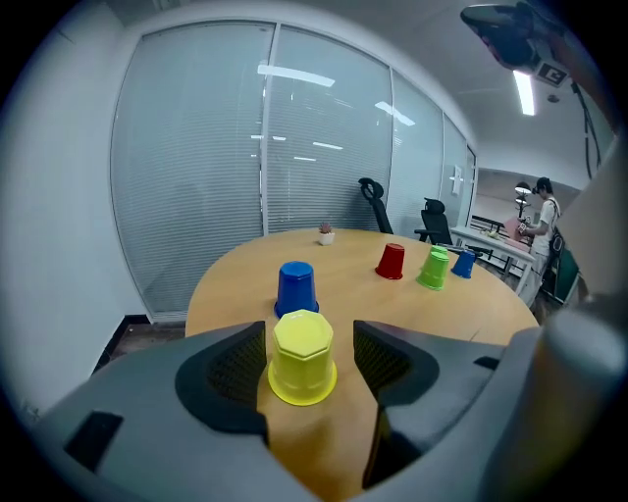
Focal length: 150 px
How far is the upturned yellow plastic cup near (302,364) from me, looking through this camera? About 7.4 centimetres
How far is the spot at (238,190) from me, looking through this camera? About 82.8 centimetres
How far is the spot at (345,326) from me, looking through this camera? About 20.6 centimetres
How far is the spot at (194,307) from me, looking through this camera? About 21.8 centimetres
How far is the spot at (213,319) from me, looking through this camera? About 20.1 centimetres
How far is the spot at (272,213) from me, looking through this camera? About 96.7 centimetres
